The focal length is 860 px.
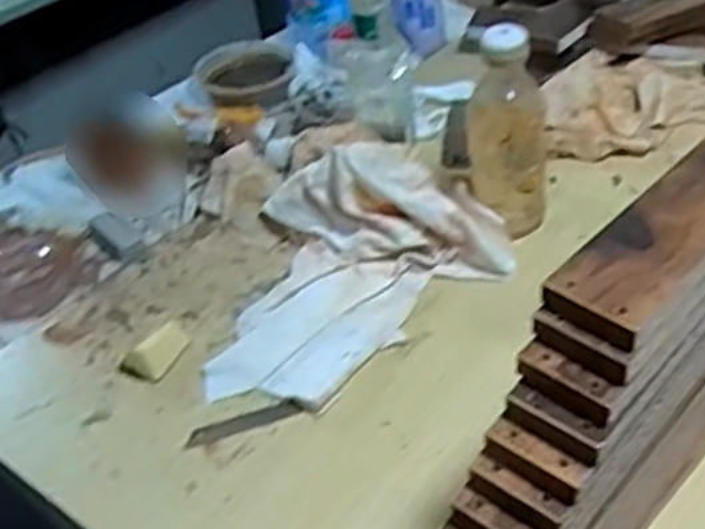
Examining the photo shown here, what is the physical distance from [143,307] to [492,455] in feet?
1.524

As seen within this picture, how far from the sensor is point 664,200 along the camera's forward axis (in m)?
0.486

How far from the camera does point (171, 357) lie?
2.506 feet

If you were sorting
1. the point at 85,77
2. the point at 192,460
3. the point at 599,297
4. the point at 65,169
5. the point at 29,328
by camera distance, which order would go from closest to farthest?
the point at 599,297, the point at 192,460, the point at 29,328, the point at 65,169, the point at 85,77

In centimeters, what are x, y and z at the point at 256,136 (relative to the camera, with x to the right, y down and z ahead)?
(-9.9, -13.5, 94.3)

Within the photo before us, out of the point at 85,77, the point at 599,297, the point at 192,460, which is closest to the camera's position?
the point at 599,297

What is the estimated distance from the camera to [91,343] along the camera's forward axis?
80.3cm

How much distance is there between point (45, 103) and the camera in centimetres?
180.5

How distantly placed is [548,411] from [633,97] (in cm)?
61.3

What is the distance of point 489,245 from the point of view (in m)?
0.768

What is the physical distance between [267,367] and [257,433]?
62mm

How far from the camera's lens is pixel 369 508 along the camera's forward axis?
2.089 feet

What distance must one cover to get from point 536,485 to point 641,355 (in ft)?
0.292

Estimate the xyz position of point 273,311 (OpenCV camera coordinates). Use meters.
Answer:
(-0.068, 0.042, 0.779)

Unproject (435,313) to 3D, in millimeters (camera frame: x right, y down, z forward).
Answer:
(75, 44, 772)

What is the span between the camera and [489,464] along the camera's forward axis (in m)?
0.462

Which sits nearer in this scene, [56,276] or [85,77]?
[56,276]

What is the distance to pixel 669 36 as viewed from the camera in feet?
3.257

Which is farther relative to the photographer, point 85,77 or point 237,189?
point 85,77

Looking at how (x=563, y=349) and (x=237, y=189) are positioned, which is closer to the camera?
(x=563, y=349)

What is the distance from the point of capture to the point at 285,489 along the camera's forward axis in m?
0.658

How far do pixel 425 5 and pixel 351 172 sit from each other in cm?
40.5

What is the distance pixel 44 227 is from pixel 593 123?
0.595 metres
